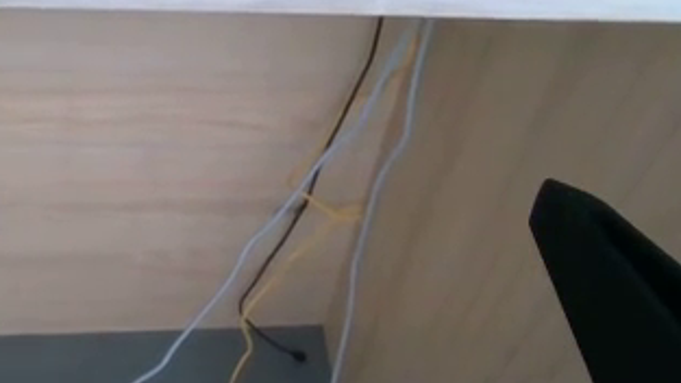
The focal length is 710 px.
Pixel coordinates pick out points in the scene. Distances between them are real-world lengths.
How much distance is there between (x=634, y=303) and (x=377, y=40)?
77.4 centimetres

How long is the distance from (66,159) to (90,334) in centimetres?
38.7

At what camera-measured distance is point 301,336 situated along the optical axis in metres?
1.233

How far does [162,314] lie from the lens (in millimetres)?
1157

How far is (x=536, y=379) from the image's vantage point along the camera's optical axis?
0.646 meters

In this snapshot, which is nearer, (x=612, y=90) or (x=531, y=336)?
(x=612, y=90)

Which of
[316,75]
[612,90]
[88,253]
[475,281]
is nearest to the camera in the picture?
[612,90]

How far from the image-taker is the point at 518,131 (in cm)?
67.6

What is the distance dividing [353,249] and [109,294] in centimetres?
38.3

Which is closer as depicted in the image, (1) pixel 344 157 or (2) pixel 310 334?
(1) pixel 344 157

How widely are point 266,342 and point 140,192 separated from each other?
0.385 meters

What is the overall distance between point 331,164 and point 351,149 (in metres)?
0.035

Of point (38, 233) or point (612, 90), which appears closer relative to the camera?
point (612, 90)

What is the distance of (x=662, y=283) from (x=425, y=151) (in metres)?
0.741

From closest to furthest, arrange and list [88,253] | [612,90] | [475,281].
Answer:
[612,90], [475,281], [88,253]

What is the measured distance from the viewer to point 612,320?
0.385 ft

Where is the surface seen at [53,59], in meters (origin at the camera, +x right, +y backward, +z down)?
(-0.324, -0.796, -0.149)

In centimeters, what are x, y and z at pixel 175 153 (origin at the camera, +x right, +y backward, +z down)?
(-21.3, -92.8, -4.8)

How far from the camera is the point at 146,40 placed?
2.647 ft

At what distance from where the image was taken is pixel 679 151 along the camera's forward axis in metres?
0.501

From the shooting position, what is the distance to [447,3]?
0.792ft

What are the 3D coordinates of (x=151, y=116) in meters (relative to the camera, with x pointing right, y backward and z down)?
(-0.232, -0.878, -0.091)

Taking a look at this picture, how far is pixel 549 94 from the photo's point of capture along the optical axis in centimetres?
63.5
